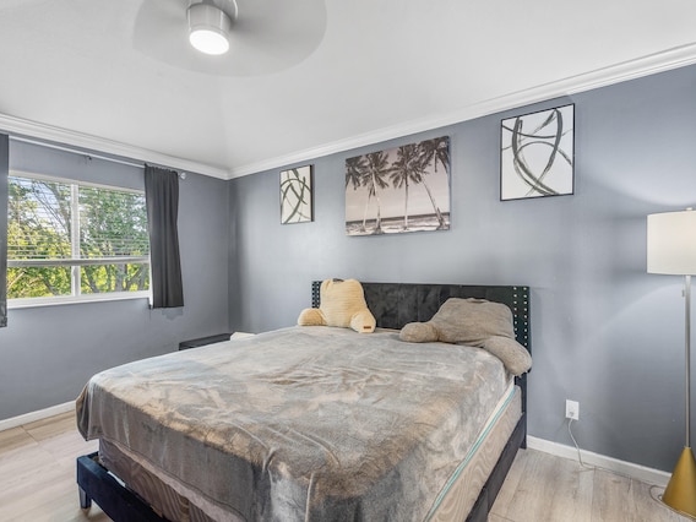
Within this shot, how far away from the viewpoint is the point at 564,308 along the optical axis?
2426 millimetres

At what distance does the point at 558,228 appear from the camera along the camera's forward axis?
2.45 m

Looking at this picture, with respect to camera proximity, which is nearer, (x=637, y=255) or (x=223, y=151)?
(x=637, y=255)

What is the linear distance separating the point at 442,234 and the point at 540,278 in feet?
2.59

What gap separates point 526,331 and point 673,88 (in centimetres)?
168

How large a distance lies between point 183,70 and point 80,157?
182cm

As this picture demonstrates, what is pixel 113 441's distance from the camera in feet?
5.03

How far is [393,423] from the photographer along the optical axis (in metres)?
1.20

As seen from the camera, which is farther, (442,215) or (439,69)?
(442,215)

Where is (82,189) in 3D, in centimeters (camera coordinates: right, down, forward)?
(-250, -67, 324)

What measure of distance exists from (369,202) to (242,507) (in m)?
2.65

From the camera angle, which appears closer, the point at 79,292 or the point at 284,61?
the point at 284,61

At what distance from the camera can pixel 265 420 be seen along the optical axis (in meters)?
1.22

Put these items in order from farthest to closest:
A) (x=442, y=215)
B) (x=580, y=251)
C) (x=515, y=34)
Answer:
(x=442, y=215)
(x=580, y=251)
(x=515, y=34)

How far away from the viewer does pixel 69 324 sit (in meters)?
3.12

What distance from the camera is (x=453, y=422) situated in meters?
1.36

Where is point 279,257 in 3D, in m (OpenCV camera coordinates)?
(-0.79, -0.04, 4.05)

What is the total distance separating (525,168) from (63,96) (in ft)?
10.9

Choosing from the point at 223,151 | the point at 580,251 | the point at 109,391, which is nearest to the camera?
the point at 109,391

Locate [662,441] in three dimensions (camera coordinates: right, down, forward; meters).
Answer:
(1.85, 1.06, 2.13)

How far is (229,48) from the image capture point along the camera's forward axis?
1.93 m

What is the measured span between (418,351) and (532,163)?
5.08ft

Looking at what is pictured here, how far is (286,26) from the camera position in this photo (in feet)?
5.80
